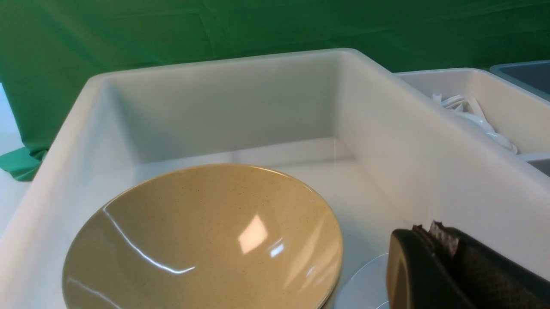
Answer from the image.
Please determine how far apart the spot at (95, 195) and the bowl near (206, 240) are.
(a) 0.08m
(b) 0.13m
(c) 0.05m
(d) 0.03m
b
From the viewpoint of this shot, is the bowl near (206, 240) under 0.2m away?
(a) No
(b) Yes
a
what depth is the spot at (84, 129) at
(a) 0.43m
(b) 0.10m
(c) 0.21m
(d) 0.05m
a
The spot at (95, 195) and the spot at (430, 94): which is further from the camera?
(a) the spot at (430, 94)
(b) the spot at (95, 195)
a
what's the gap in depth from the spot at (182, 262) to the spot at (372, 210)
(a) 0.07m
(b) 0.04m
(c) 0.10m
c
